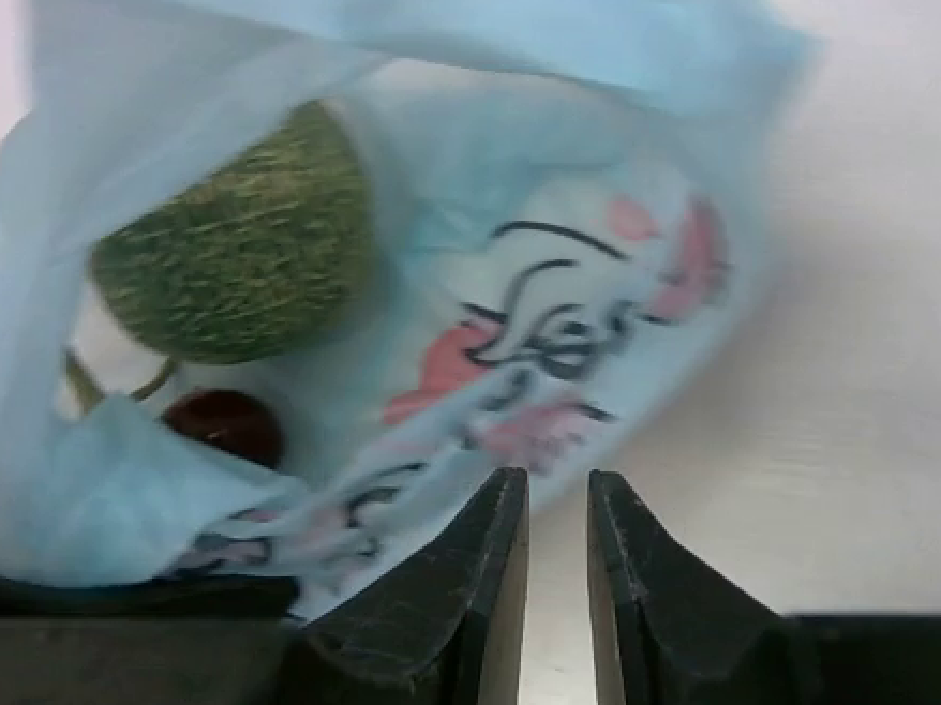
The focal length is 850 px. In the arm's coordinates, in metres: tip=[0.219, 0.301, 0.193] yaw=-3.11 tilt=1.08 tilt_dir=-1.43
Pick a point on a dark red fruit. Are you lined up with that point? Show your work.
Dark red fruit: at (228, 421)
Going straight down, the gripper lands at: (669, 525)
Offset right in the image ≈ -0.160 m
Offset up in the image ≈ 0.039 m
Image right, in the arm's axes = (cos(yaw), sin(yaw)) = (cos(-3.11), sin(-3.11)) = (-1.000, -0.032)
Image up, in the arm's axes = (-sin(yaw), cos(yaw)) = (0.032, -1.000)
Move = offset right · image right + offset up · image up = -0.160 · (-1.000, -0.032) + 0.039 · (0.032, -1.000) = (0.161, -0.034) m
Target = tip + move = (0.219, 0.301) + (0.161, -0.034) = (0.380, 0.267) m
Length of the move = √(0.161² + (-0.034)²) = 0.165 m
Lined up (within 0.02 m)? 0.165 ≥ 0.02, so no
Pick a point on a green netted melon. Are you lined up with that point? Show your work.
Green netted melon: at (232, 275)
Going straight down, the gripper lands at: (669, 525)
Offset right in the image ≈ -0.134 m
Offset up in the image ≈ 0.081 m
Image right, in the arm's axes = (cos(yaw), sin(yaw)) = (cos(-3.11), sin(-3.11)) = (-1.000, -0.032)
Image up, in the arm's axes = (-sin(yaw), cos(yaw)) = (0.032, -1.000)
Move = offset right · image right + offset up · image up = -0.134 · (-1.000, -0.032) + 0.081 · (0.032, -1.000) = (0.137, -0.077) m
Target = tip + move = (0.219, 0.301) + (0.137, -0.077) = (0.356, 0.224) m
Length of the move = √(0.137² + (-0.077)²) = 0.157 m
Lined up (within 0.02 m)? 0.157 ≥ 0.02, so no
